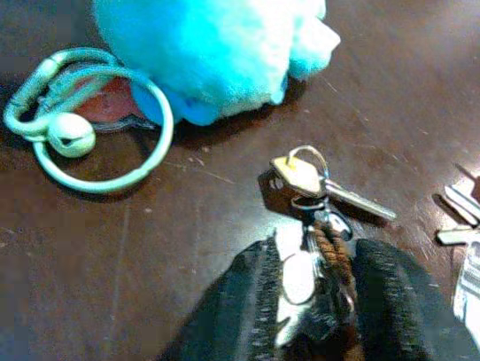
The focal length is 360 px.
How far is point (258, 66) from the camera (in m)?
0.120
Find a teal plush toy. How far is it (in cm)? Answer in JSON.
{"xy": [221, 58], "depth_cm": 11.5}
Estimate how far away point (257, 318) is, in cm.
7.7
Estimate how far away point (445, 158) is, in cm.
17.3
